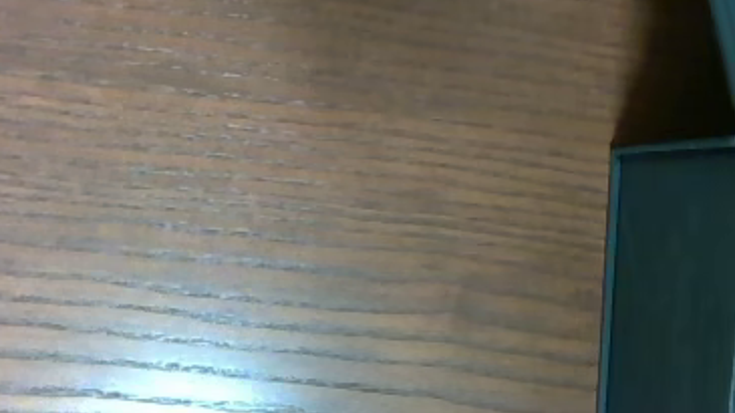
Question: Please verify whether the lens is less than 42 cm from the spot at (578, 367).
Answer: yes

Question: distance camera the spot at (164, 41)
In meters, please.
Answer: 0.231 m from the camera.

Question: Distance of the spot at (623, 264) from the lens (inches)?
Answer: I'd say 9.3 in.

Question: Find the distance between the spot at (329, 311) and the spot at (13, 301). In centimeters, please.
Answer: The distance is about 10.6 cm.

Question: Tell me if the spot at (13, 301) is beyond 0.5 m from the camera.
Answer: no

